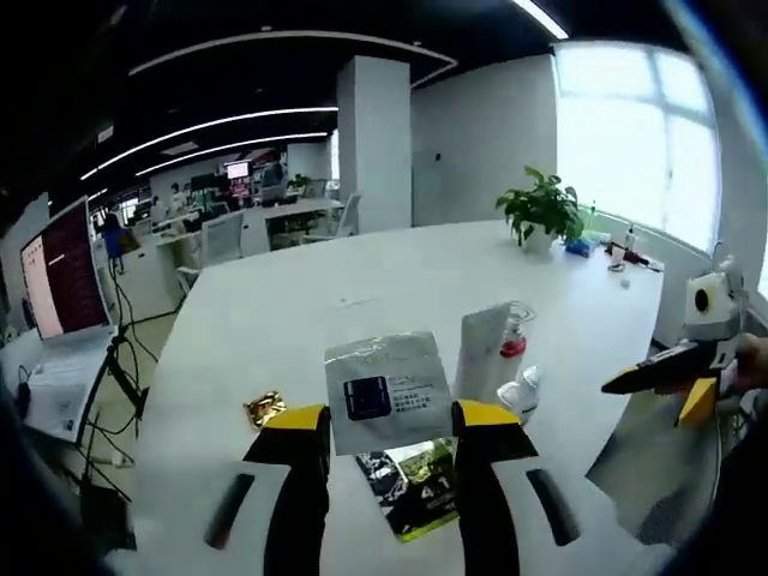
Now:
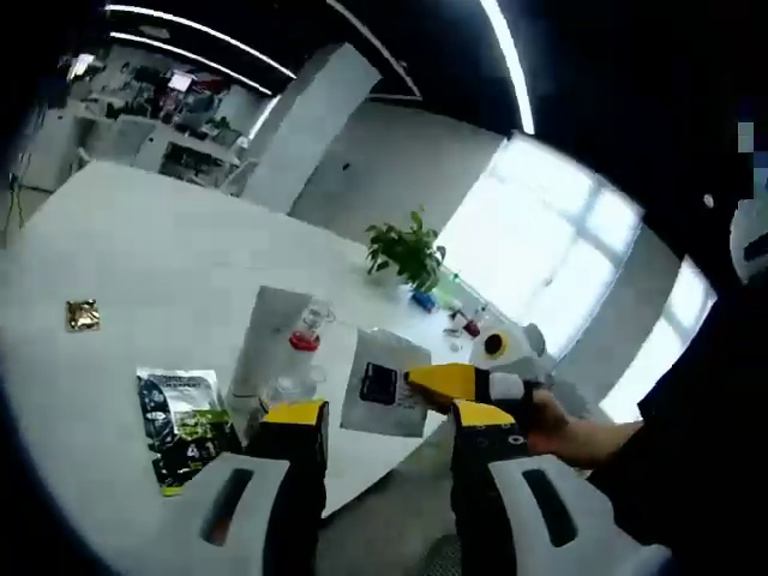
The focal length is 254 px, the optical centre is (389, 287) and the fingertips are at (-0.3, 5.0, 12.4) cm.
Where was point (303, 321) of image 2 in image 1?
[507, 330]
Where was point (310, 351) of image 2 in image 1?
[520, 353]
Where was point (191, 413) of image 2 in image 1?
[417, 457]
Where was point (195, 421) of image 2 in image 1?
[422, 464]
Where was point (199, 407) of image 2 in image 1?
[424, 448]
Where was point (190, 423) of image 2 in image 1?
[417, 467]
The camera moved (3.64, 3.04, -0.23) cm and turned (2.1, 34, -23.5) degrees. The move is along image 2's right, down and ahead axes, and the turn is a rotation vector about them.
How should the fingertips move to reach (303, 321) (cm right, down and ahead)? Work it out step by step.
Match in image 1: (507, 330)
Lens distortion: too large to triangulate
Depth by eye ~ 25.6 cm
Right of the camera ~ -9.1 cm
Down from the camera ~ 3.5 cm
Offset = (right, down, depth) - fingertips = (-9.1, 3.5, 25.6) - (-0.3, 5.0, 12.4) = (-8.8, -1.5, 13.2) cm
Between the fingers? no
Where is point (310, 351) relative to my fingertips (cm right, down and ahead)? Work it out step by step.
Match in image 1: (520, 353)
Lens distortion: too large to triangulate
Depth by eye ~ 27.5 cm
Right of the camera ~ -9.0 cm
Down from the camera ~ 7.2 cm
Offset = (right, down, depth) - fingertips = (-9.0, 7.2, 27.5) - (-0.3, 5.0, 12.4) = (-8.7, 2.2, 15.1) cm
Between the fingers? no
